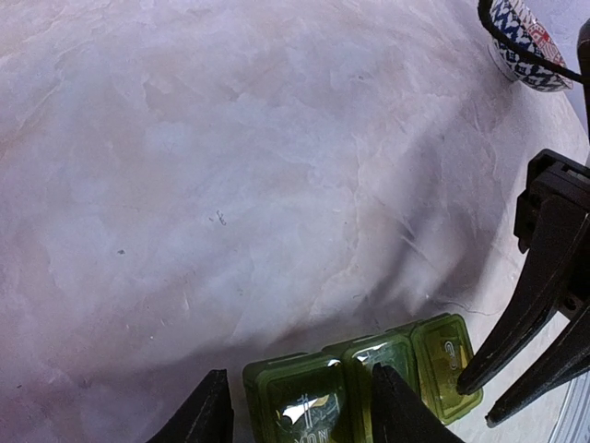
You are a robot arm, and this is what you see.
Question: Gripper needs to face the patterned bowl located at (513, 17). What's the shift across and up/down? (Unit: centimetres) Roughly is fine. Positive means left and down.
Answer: -19, -16

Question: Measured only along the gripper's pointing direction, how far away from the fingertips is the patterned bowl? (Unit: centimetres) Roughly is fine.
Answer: 19

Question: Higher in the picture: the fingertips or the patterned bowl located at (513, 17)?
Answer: the patterned bowl located at (513, 17)

